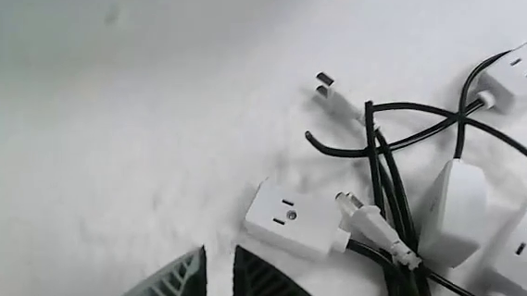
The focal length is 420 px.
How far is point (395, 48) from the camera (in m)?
0.29
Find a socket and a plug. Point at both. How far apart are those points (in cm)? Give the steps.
Socket: at (291, 222), depth ≈ 22.8 cm
Plug: at (360, 213), depth ≈ 22.2 cm
Gap across the image ≈ 3.6 cm
Depth gap = 22.8 - 22.2 = 0.6 cm
Distance = sqrt(gap across the image^2 + depth gap^2) = sqrt(3.6^2 + 0.6^2) = 3.6 cm
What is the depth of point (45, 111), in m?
0.33
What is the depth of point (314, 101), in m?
0.29
